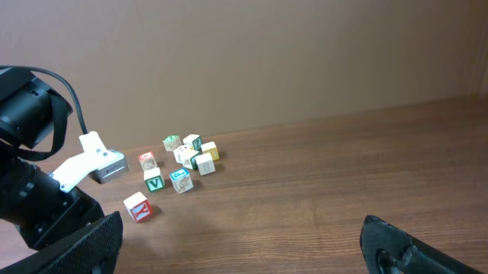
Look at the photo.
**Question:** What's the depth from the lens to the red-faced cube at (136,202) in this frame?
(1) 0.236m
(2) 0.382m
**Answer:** 2

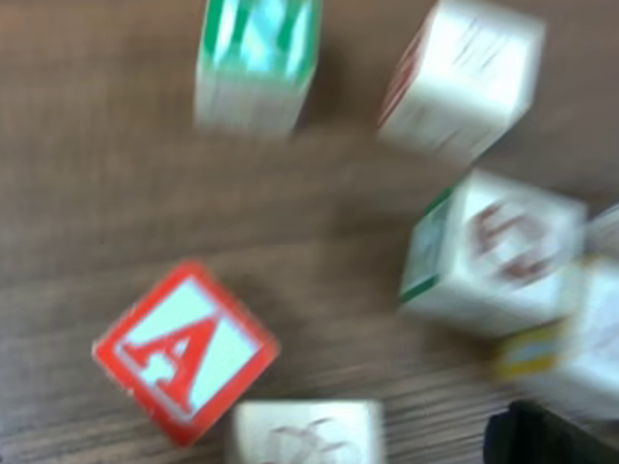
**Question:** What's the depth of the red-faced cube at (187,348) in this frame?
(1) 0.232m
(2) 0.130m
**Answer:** 2

